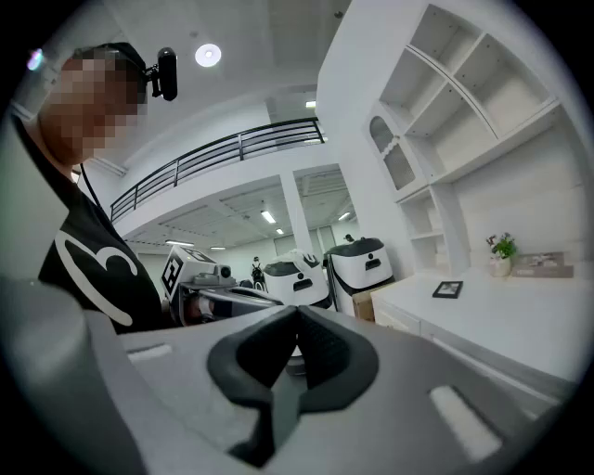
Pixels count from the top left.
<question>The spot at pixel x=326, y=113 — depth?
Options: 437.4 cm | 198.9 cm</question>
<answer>198.9 cm</answer>
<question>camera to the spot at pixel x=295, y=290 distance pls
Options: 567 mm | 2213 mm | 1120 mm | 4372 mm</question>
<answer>1120 mm</answer>
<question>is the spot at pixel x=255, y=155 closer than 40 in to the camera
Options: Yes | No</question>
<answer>No</answer>
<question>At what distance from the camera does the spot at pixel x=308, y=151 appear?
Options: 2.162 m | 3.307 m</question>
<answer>2.162 m</answer>
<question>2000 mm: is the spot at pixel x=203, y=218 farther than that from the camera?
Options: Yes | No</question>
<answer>Yes</answer>
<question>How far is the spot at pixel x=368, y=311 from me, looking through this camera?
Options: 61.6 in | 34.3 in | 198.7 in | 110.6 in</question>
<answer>34.3 in</answer>
